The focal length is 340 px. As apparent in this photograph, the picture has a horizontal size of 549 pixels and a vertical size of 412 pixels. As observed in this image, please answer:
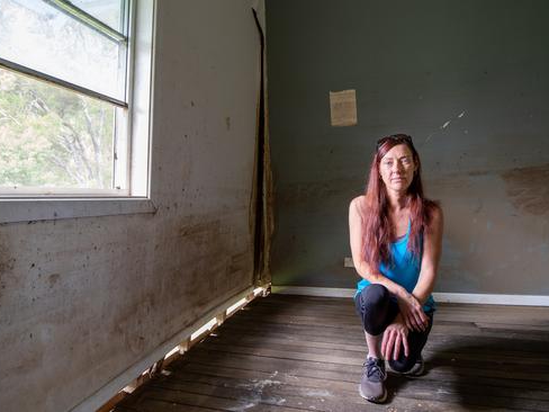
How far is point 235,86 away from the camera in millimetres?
2742

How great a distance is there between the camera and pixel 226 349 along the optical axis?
2001 millimetres

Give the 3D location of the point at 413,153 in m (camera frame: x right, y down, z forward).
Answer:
(0.68, -0.26, 1.65)

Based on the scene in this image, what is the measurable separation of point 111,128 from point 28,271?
0.77m

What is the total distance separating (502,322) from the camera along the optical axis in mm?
2407

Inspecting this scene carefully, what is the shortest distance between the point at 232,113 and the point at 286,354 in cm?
180

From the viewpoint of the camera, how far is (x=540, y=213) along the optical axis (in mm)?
2812

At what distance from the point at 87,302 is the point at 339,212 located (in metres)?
2.32

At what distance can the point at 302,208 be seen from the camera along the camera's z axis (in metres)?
3.28

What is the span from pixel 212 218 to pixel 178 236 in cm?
44

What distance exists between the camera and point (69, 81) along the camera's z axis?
134 cm

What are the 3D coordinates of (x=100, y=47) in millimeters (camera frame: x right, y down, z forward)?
(-780, -710, 1522)

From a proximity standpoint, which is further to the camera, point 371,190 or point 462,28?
point 462,28

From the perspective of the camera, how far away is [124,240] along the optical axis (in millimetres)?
1514

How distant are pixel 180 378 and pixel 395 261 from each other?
1202 mm

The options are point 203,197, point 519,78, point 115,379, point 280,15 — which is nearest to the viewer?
point 115,379

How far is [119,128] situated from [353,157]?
213cm

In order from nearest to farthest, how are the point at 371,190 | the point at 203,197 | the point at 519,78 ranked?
the point at 371,190, the point at 203,197, the point at 519,78

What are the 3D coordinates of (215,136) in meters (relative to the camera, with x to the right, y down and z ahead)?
(-0.41, -0.49, 2.38)

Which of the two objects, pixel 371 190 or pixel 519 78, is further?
pixel 519 78

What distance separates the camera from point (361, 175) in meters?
3.13

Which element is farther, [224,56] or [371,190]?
[224,56]

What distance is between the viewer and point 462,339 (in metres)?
2.10
